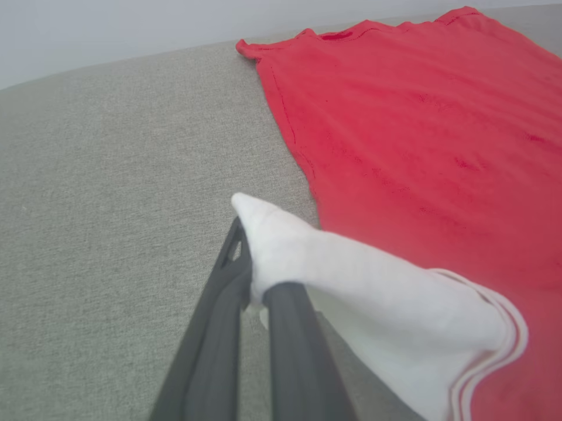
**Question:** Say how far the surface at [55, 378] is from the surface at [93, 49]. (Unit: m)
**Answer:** about 0.587 m

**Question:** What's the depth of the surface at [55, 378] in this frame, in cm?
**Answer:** about 15.8 cm

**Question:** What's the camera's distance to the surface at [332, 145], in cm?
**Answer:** about 24.2 cm

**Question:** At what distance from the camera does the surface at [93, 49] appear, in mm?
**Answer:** about 514 mm

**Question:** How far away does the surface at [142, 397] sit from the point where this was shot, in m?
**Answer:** about 0.156 m

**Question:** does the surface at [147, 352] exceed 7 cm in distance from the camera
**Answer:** yes

